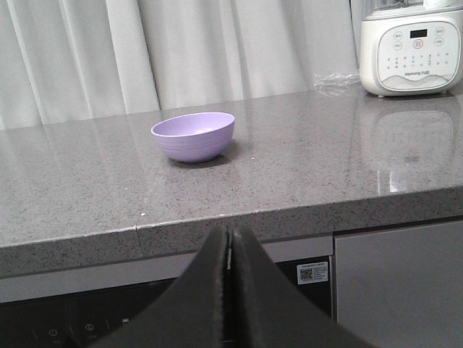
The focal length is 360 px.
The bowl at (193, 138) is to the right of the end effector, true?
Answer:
No
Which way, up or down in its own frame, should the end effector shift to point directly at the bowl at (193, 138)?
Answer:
Down
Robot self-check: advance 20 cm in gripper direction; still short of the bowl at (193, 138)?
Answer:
Yes
